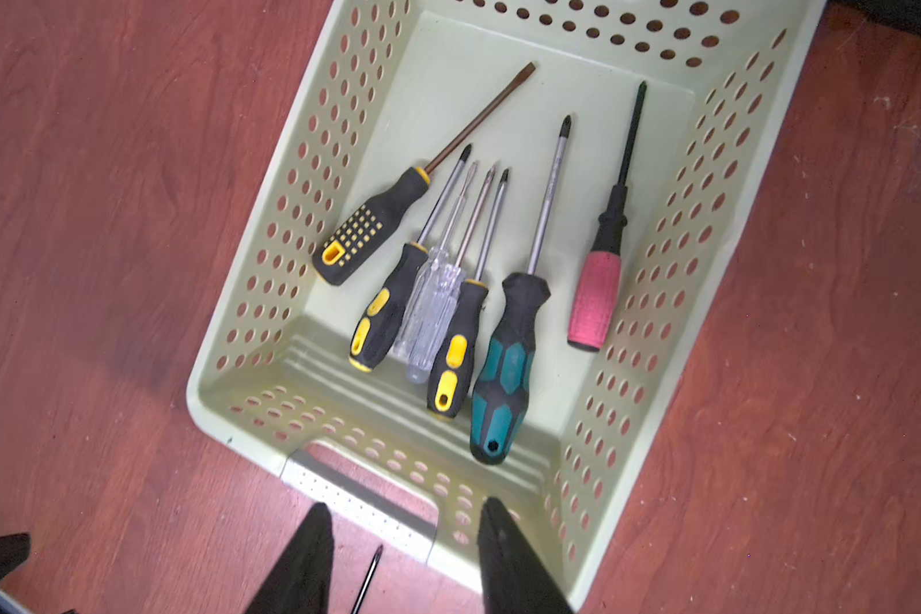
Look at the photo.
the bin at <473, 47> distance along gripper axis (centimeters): 25.1
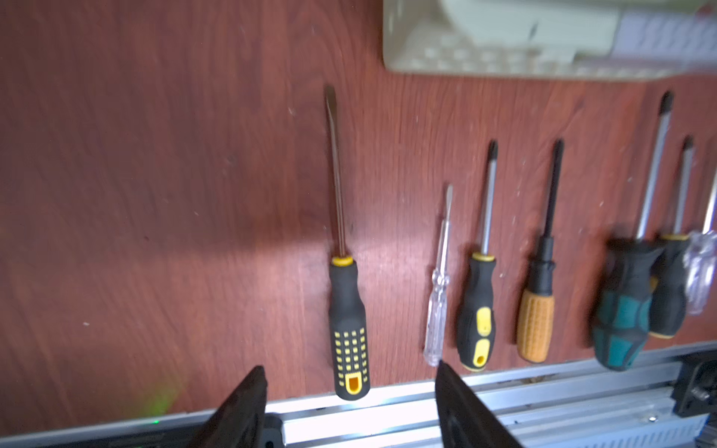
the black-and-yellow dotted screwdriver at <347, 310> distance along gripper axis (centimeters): 6.2
